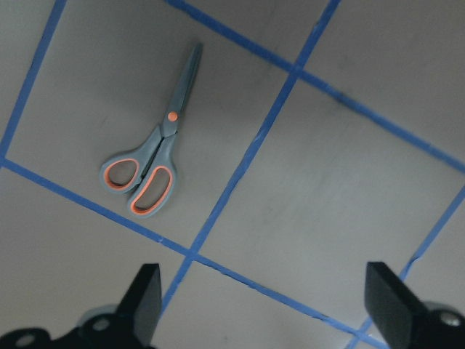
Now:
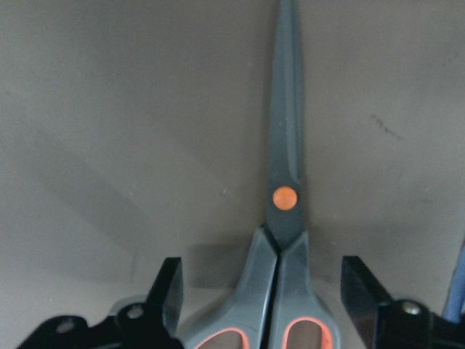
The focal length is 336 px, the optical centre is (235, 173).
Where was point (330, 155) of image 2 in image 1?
[196, 105]
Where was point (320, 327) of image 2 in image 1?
[171, 176]
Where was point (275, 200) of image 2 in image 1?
[168, 116]
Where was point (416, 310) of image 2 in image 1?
on the gripper
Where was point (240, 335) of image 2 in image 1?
[136, 164]
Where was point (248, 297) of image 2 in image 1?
[144, 150]
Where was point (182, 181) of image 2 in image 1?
[134, 94]
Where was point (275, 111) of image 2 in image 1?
[179, 79]
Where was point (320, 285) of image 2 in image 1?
[177, 159]
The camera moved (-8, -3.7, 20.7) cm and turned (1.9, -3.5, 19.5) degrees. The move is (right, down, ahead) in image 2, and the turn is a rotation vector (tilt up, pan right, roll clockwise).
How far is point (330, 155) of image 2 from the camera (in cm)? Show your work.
Match in image 1: (196, 105)
Lens distortion: small
Corrected for the turn = (196, 105) rotated by (-1.9, 3.5, -19.5) degrees = (198, 130)
Parallax in x = 198 − 330 = -132 px
Pixels from centre = 198 − 235 = -37 px
Depth = (focal length × move right − pixels from centre × move ahead) ÷ parallax = (336 × (-8) − (-37) × 20.7) ÷ (-132) = (-2688 − (-765.9)) ÷ (-132) = -1922.1 ÷ (-132) = 14.6 cm
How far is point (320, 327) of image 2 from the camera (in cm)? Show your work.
Match in image 1: (171, 176)
Lens distortion: small
Corrected for the turn = (171, 176) rotated by (-1.9, 3.5, -19.5) degrees = (198, 204)
Parallax in y = 204 − 327 = -123 px
Pixels from centre = 204 − 173 = 31 px
Depth = (focal length × move down − pixels from centre × move ahead) ÷ parallax = (336 × (-3.7) − 31 × 20.7) ÷ (-123) = (-1243.2 − 641.7) ÷ (-123) = -1884.9 ÷ (-123) = 15.3 cm
